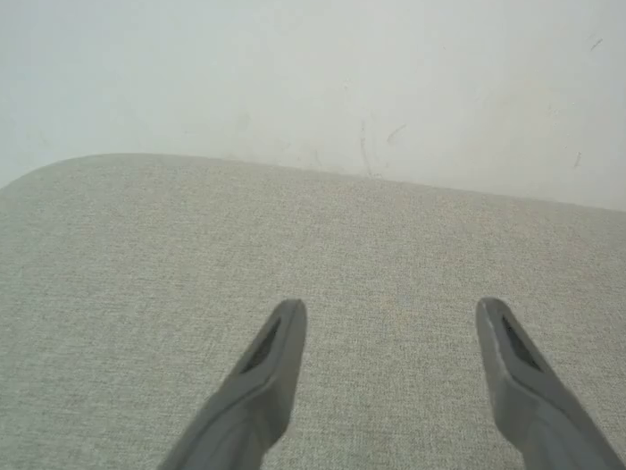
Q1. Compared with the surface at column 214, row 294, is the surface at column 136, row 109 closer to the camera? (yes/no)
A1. no

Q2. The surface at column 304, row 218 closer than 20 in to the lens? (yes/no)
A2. yes

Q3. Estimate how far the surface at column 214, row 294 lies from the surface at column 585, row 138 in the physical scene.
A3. around 17.9 in

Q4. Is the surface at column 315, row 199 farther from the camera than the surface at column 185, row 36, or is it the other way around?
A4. the surface at column 185, row 36

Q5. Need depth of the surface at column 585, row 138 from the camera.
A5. around 18.6 in

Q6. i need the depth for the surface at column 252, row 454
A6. around 3.0 in

